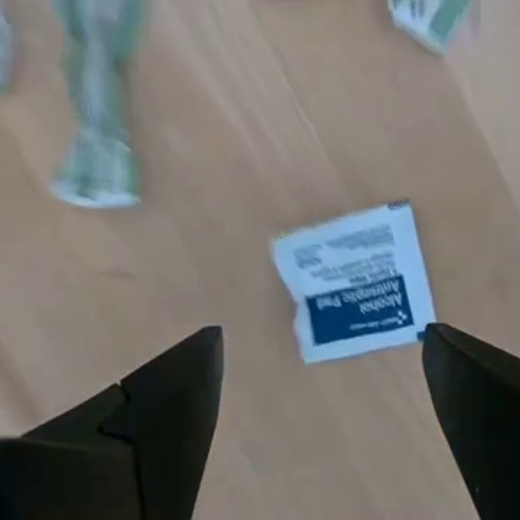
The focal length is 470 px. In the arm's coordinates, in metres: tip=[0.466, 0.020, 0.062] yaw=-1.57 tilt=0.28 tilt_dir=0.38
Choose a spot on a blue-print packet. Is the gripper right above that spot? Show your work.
Blue-print packet: pixel (357, 282)
Where the gripper would land: (323, 301)
Error right in the image ≈ 0.012 m
Error up in the image ≈ 0.007 m
Image right, in the arm's axes = (cos(yaw), sin(yaw)) = (cos(-1.57), sin(-1.57)) = (0.001, -1.000)
Image up, in the arm's axes = (-sin(yaw), cos(yaw)) = (1.000, 0.001)
Move = error right · image right + error up · image up = 0.012 · (0.001, -1.000) + 0.007 · (1.000, 0.001) = (0.007, -0.012) m
Target = tip + move = (0.466, 0.020) + (0.007, -0.012) = (0.473, 0.008) m
Length of the move = √(0.007² + (-0.012)²) = 0.014 m
Lined up (within 0.02 m)? 0.014 < 0.02, so yes
